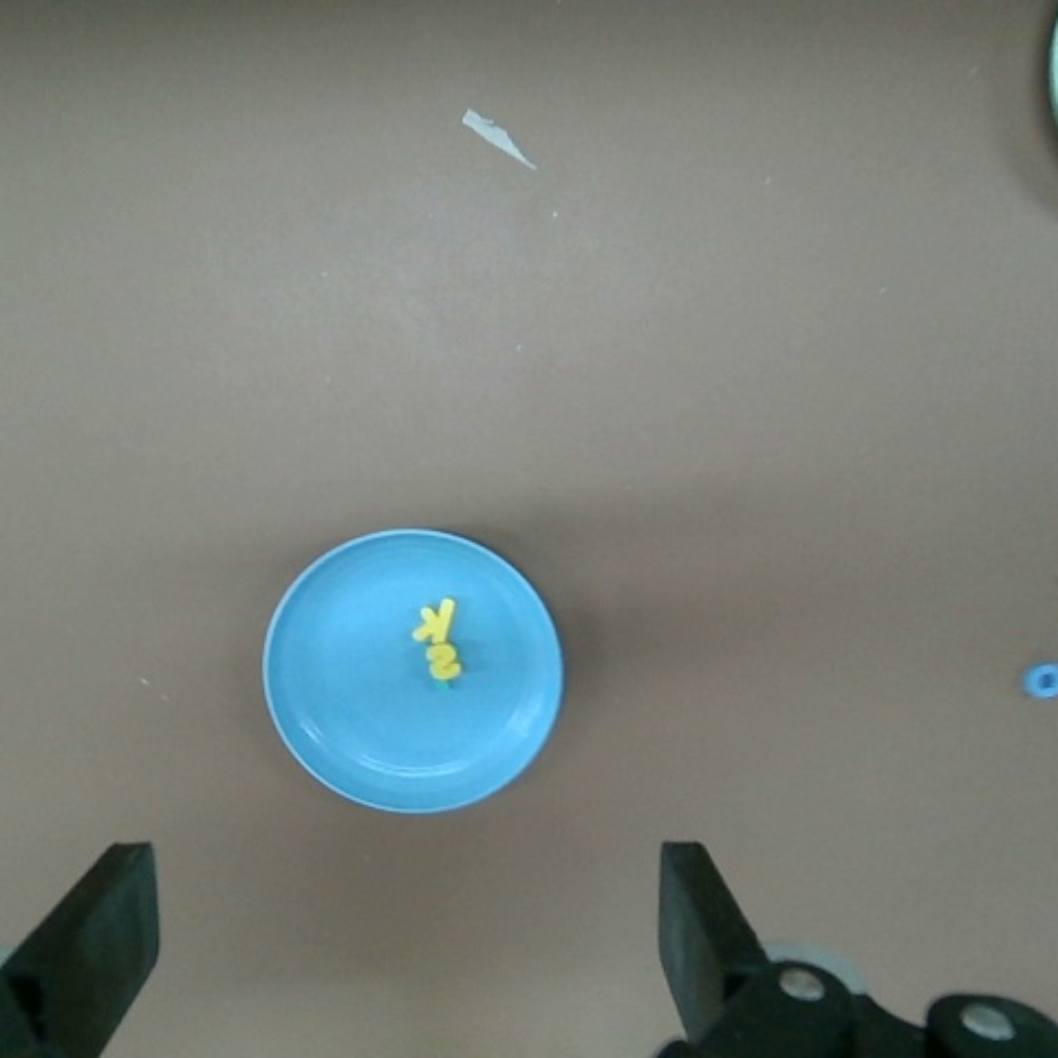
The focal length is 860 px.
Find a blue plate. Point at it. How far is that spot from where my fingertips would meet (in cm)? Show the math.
Where the fingertips would meet: pixel (411, 861), depth ≈ 16.4 cm
Blue plate: pixel (397, 739), depth ≈ 59.3 cm
Forward = object depth - fingertip depth = 59.3 - 16.4 = 42.9 cm
Right of the fingertips ≈ -3.6 cm
Down from the fingertips ≈ 7.7 cm
Straight-line distance = sqrt(forward^2 + right^2 + down^2) = sqrt(42.9^2 + (-3.6)^2 + 7.7^2) = 43.7 cm
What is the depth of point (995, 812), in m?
0.608
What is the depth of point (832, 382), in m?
0.555
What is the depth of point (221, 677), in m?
0.593
